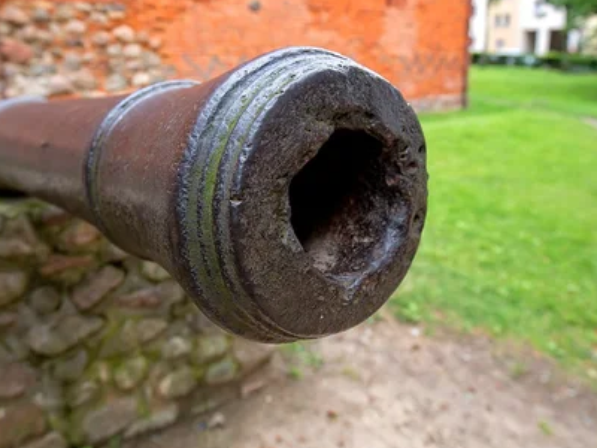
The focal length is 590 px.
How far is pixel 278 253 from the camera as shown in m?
0.91

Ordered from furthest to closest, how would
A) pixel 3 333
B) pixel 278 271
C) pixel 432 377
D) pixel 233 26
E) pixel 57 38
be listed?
pixel 233 26, pixel 57 38, pixel 432 377, pixel 3 333, pixel 278 271

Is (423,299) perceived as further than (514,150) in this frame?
No

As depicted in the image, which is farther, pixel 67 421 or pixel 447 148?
pixel 447 148

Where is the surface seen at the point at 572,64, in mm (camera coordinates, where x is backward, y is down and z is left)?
(-33784, -9382, -16168)

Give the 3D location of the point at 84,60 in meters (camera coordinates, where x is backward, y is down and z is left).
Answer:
(-6.85, -1.93, 2.52)

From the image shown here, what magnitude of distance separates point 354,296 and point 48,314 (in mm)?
2068

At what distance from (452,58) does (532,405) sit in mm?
10604

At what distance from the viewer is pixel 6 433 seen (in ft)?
8.59

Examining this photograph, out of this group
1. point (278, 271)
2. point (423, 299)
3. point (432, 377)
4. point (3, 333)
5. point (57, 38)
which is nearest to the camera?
point (278, 271)

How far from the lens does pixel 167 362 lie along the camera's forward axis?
303cm

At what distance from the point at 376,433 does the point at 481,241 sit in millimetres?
2823

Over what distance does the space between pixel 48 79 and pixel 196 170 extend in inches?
253

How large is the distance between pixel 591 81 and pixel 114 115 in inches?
1027

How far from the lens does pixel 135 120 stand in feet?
4.00

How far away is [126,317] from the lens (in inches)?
113

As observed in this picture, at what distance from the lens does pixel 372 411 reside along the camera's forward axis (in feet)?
10.6

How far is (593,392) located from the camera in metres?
3.46

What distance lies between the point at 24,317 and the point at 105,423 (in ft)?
2.18

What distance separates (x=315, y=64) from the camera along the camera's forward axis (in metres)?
0.92

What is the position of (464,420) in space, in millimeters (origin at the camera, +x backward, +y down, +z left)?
(-3182, 1052, -896)

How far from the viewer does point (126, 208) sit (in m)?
1.15

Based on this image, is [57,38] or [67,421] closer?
[67,421]
